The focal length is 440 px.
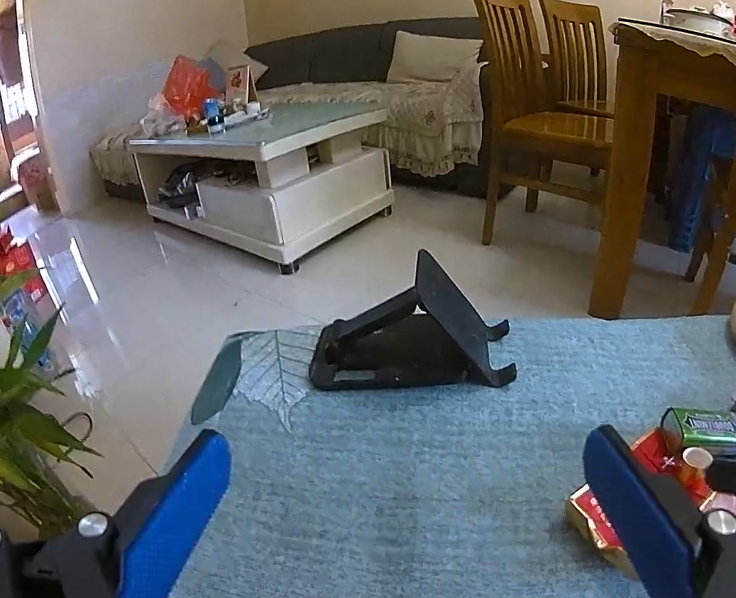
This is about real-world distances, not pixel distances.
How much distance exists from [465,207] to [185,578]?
171.3cm

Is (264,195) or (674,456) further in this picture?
(264,195)

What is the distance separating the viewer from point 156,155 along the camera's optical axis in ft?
6.254

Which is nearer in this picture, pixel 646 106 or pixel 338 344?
pixel 338 344

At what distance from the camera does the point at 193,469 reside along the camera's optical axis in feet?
0.301

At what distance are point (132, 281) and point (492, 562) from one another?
5.700 feet

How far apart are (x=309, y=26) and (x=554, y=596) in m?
3.521

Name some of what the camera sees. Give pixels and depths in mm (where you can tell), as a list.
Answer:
- teal flowered tablecloth [408, 488]: 241 mm
- white coffee table [265, 168]: 1324 mm
- black phone stand [408, 339]: 326 mm
- red box [604, 512]

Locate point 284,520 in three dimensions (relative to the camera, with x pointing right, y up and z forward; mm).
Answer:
(-52, -130, 232)

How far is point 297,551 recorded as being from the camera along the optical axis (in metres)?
0.214

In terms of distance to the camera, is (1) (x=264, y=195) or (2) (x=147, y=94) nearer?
(1) (x=264, y=195)

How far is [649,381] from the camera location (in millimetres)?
278

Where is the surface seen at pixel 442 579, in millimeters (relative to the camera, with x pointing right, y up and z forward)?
(36, -146, 191)

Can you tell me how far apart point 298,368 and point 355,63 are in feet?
8.762

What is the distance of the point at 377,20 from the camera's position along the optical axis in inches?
99.21

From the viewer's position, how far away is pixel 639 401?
0.264 metres

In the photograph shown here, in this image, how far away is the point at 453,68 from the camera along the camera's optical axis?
2.013 metres

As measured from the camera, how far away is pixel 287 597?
191mm
